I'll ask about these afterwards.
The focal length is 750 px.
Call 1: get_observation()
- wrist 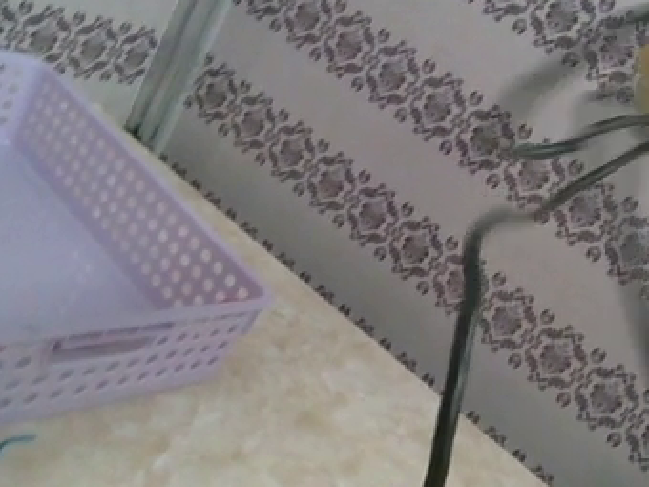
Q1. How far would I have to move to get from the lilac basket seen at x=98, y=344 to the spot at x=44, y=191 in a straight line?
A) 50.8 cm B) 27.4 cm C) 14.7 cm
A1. B

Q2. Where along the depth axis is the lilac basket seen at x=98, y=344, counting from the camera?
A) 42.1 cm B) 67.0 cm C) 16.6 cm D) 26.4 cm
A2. A

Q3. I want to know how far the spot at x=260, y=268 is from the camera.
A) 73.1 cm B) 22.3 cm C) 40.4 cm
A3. A

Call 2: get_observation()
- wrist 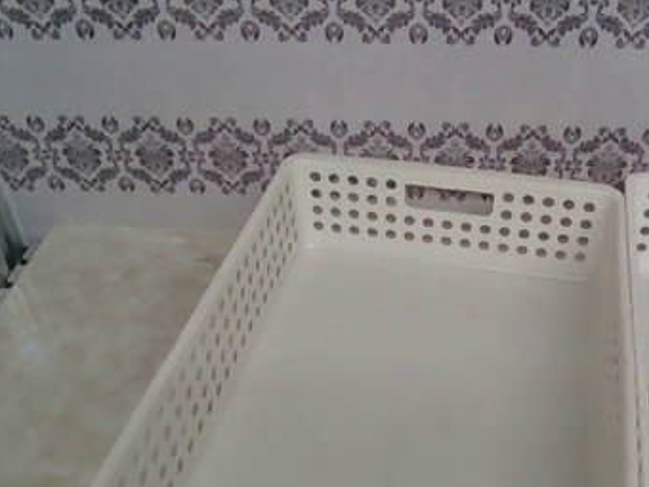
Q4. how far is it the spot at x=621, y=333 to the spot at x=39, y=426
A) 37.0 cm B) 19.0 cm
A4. A

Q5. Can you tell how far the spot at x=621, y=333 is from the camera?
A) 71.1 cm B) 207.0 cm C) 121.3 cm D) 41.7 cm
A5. D

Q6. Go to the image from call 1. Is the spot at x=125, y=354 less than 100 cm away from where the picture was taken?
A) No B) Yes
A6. B

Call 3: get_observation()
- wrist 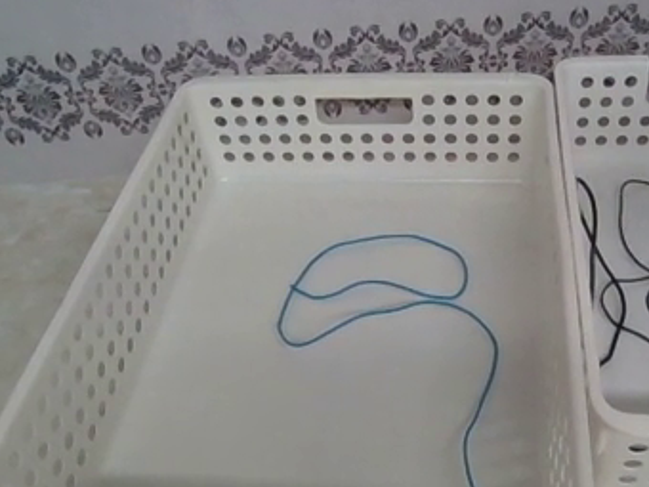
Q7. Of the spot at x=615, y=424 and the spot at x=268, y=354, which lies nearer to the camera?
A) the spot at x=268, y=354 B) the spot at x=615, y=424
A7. B

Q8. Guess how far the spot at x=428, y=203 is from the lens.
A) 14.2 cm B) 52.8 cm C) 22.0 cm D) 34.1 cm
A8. B

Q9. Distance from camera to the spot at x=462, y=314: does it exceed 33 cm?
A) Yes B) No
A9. A

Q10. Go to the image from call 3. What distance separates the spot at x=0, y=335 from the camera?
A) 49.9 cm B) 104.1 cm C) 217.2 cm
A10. A

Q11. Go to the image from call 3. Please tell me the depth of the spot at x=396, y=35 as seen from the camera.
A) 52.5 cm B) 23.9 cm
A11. A

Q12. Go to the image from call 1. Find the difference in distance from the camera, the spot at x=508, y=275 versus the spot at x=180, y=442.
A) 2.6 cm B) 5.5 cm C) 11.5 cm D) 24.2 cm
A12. D

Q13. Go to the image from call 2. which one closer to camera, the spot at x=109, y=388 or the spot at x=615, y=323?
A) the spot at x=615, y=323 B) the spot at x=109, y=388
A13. A

